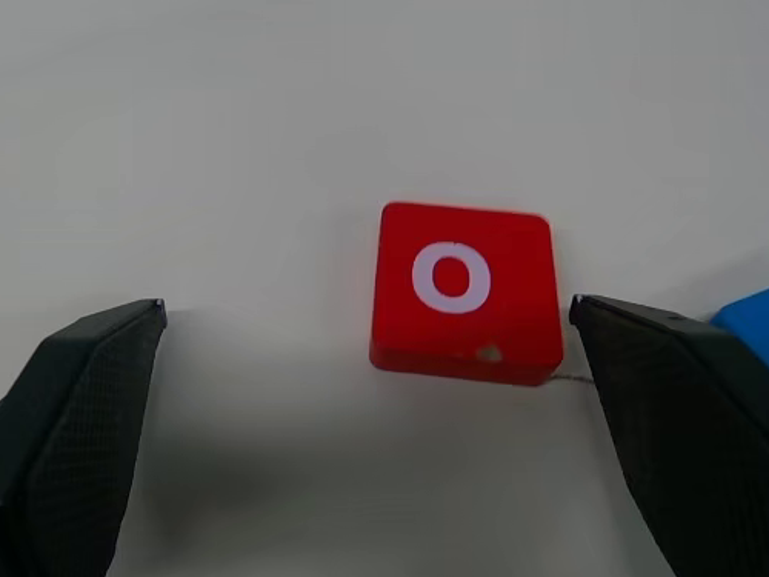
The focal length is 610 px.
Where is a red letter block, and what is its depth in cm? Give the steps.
Position in the image: (466, 291)
Endpoints: (375, 286), (557, 302)
Size in the image = √((557 − 375)² + (302 − 286)²) = 183 px
True size ≈ 3.1 cm
Depth = focal length × true size / size in the image = 610 × 3.1 / 183 = 10.3 cm
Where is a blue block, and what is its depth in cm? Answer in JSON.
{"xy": [765, 326], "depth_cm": 9.9}
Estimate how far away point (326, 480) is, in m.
0.10
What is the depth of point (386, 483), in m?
0.10
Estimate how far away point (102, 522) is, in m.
0.07
